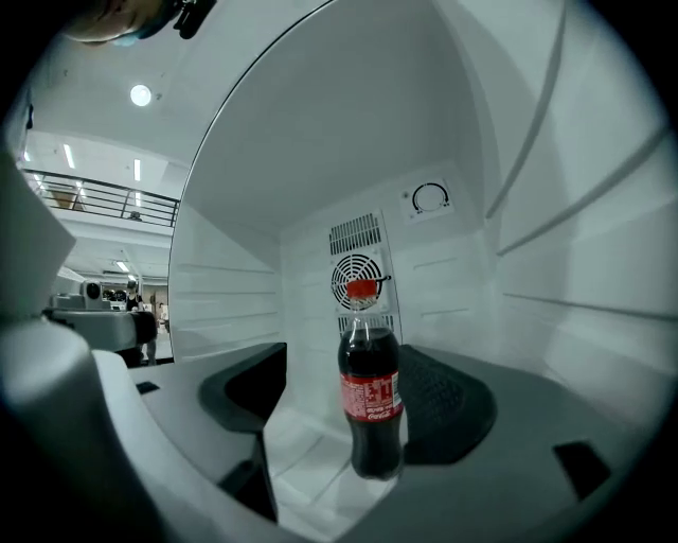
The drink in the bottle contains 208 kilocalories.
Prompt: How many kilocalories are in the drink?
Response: The drink contains 208 kilocalories.

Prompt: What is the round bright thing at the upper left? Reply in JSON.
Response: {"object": "ceiling light"}

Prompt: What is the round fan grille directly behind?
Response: The red-capped bottle

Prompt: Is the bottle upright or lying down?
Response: The bottle is upright.

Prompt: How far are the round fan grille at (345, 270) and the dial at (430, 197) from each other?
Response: 6.2 in

